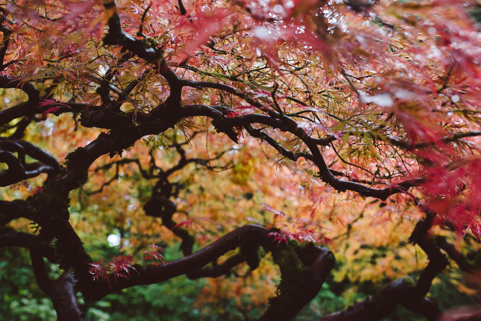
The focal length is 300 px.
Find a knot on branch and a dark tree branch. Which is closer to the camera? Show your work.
Knot on branch: pixel (227, 129), depth ≈ 65.9 cm
Dark tree branch: pixel (203, 259), depth ≈ 94.4 cm
Comparison: 65.9 < 94.4
Answer: knot on branch
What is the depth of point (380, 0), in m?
0.491
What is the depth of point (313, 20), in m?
0.474
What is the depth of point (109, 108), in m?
0.698
